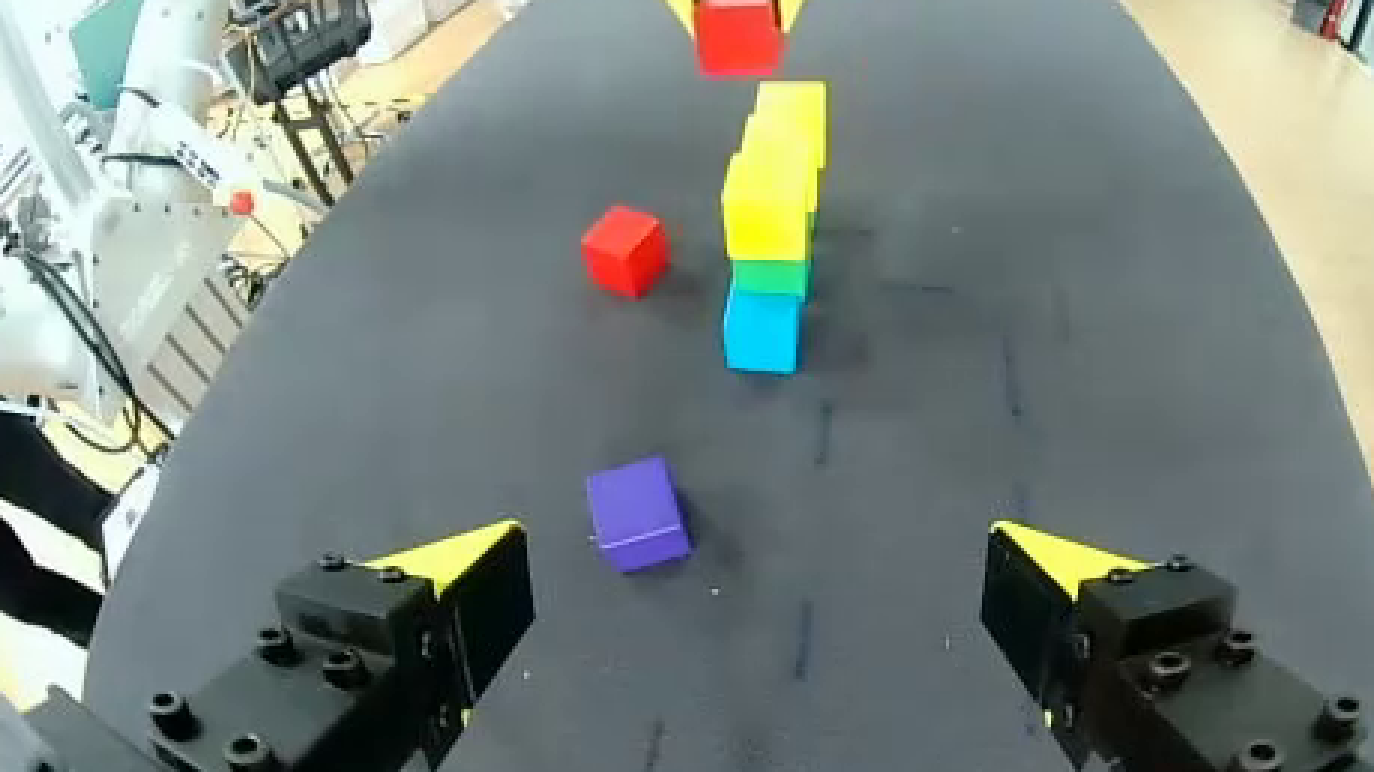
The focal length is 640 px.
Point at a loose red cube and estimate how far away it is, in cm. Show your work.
Pixel: (624, 252)
Opposite edges: (625, 207), (625, 297)
Span in the image = 297 - 207 = 90 px
Actual span: about 4.6 cm
Distance = focal length * actual span / span in the image = 640 * 4.6 / 90 = 32.7 cm
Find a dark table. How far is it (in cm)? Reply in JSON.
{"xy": [1121, 363], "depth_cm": 27.1}
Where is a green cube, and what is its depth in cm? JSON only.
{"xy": [770, 279], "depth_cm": 26.2}
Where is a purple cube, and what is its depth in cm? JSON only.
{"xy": [636, 510], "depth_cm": 20.9}
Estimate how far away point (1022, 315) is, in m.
0.29
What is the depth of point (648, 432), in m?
0.27
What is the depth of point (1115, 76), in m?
0.47
